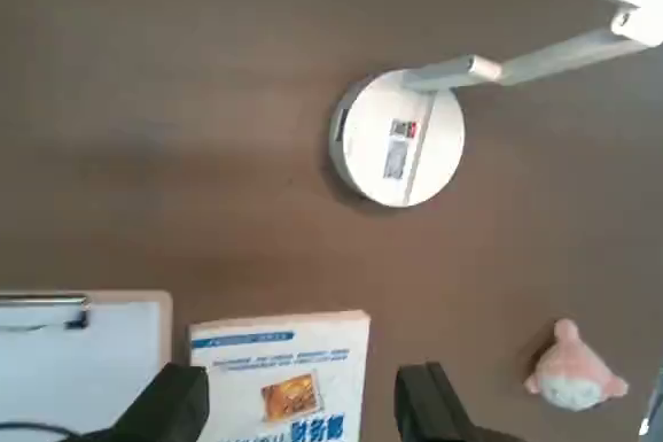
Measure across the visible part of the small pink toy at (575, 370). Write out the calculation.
Physical size ≈ 8.1 cm
Opposite edges: (544, 399), (596, 353)
Apparent size = √((596 - 544)² + (399 - 353)²) = 69 px
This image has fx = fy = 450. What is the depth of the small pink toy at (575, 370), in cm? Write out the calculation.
Depth = focal length × physical size / apparent size = 450 × 8.1 / 69 = 52.8 cm
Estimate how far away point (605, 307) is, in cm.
57.1
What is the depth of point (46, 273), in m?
0.349
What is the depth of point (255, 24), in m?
0.352
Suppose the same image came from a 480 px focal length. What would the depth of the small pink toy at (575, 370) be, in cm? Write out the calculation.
Depth = focal length × physical size / apparent size = 480 × 8.1 / 69 = 56.3 cm
